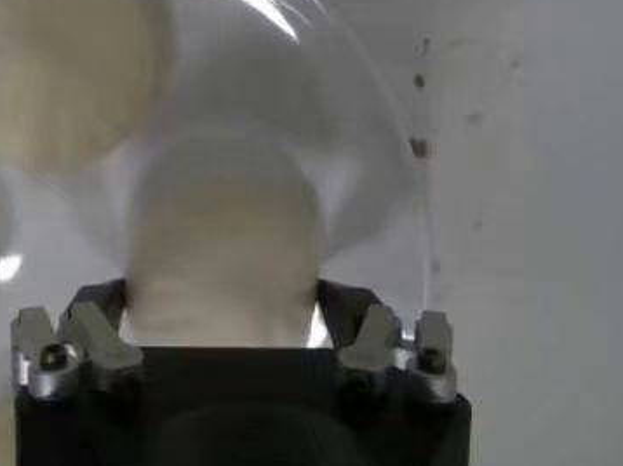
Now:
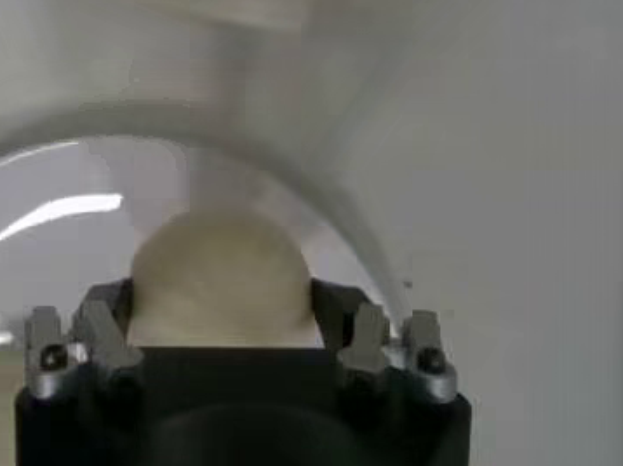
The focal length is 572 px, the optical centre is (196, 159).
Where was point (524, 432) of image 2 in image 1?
[618, 283]
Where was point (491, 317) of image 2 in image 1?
[572, 129]
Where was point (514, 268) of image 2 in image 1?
[603, 61]
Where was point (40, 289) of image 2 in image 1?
out of view
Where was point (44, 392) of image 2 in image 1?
on the gripper
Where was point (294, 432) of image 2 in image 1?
on the gripper
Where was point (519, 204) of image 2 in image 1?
out of view
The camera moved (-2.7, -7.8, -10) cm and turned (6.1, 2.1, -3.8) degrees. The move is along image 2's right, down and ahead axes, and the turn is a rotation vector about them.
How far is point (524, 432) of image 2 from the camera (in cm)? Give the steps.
Same point in image 1: (618, 283)
Lens distortion: small
With the camera's turn undone = (618, 283) rotated by (-6.1, -2.1, 3.8) degrees = (588, 372)
Disparity in x = 588 − 524 = 64 px
Pixels from centre = 588 − 196 = 392 px
Depth = (focal length × move right − pixels from centre × move ahead) ÷ disparity = (572 × (-2.7) − 392 × (-10)) ÷ 64 = (-1544.4 − (-3920)) ÷ 64 = 2375.6 ÷ 64 = 37.1 cm
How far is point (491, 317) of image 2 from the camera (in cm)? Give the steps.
Same point in image 1: (572, 129)
Lens distortion: small
With the camera's turn undone = (572, 129) rotated by (-6.1, -2.1, 3.8) degrees = (543, 214)
Disparity in y = 214 − 317 = -103 px
Pixels from centre = 214 − 159 = 55 px
Depth = (focal length × move down − pixels from centre × move ahead) ÷ disparity = (572 × (-7.8) − 55 × (-10)) ÷ (-103) = (-4461.6 − (-550)) ÷ (-103) = -3911.6 ÷ (-103) = 38.0 cm
